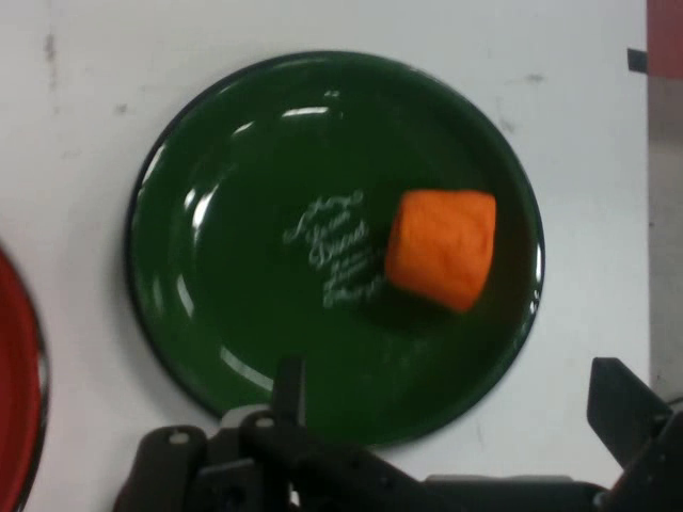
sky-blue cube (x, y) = Not in view
